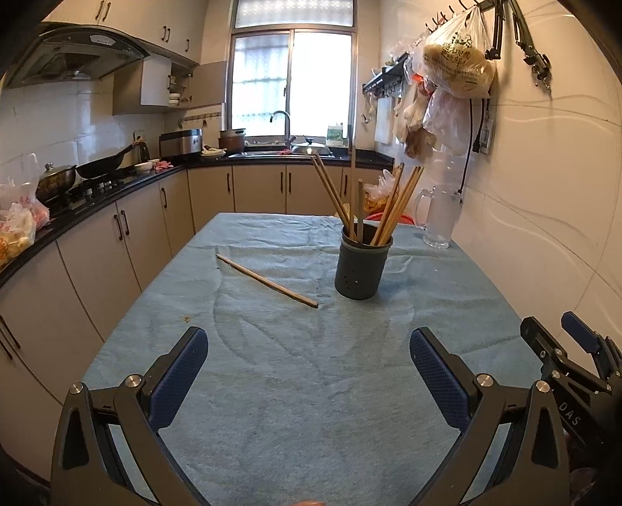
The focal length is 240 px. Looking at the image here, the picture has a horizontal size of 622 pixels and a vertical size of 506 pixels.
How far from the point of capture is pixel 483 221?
1.972 feet

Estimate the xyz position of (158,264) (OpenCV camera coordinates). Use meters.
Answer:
(-0.909, 0.031, 1.234)

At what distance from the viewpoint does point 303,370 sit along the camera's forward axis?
0.259 meters

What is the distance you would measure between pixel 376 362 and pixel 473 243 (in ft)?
2.077

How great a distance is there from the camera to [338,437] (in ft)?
0.609

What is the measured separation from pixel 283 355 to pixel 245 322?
0.078 meters

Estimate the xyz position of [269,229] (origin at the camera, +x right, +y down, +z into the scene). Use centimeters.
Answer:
(-10.1, -7.7, 60.4)

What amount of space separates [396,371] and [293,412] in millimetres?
133

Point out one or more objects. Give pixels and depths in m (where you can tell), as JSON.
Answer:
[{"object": "blue-cloth table", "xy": [272, 370], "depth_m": 0.256}, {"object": "kitchen counter", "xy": [97, 195]}, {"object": "dark grey utensil holder", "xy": [362, 267], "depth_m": 0.349}, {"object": "clear glass mug", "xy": [441, 218]}]

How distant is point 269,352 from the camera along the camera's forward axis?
27.9 cm

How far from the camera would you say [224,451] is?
0.160 m

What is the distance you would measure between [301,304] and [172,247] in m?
1.375

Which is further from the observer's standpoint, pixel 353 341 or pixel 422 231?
pixel 422 231

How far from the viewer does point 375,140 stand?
5.593ft

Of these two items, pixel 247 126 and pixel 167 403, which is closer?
pixel 167 403

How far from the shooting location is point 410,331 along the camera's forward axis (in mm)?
318

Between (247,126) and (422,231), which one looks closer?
(422,231)

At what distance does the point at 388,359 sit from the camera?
0.903ft
